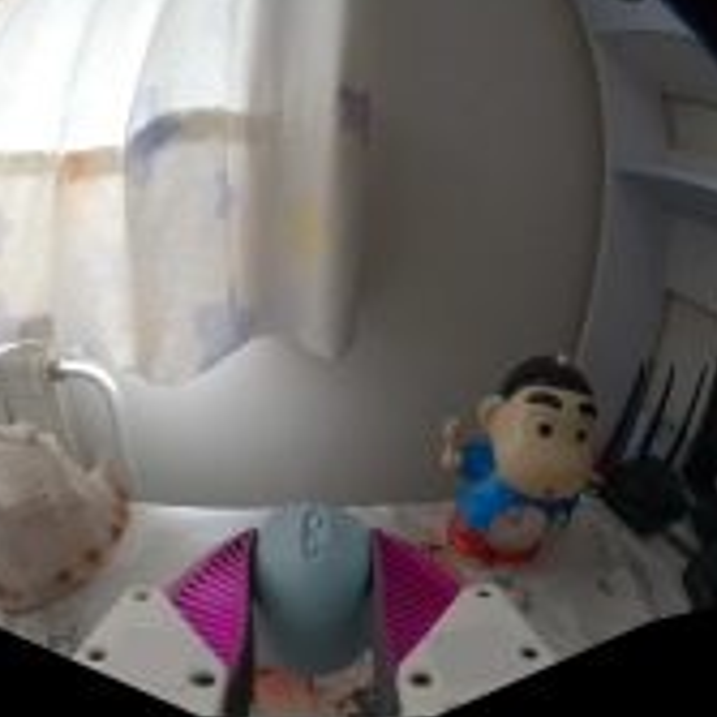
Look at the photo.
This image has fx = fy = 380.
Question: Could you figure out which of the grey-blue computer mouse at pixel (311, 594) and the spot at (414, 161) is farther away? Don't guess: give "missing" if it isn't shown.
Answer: the spot at (414, 161)

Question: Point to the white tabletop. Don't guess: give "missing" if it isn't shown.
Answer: (169, 543)

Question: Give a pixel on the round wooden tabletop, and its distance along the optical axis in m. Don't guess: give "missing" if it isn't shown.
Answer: missing

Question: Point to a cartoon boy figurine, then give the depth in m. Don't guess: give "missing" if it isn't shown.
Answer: (525, 461), 0.282 metres

